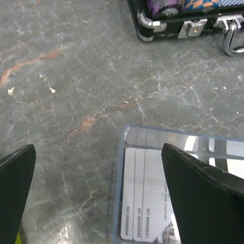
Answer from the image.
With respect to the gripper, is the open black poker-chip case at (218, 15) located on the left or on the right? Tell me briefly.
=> It's right for the open black poker-chip case at (218, 15).
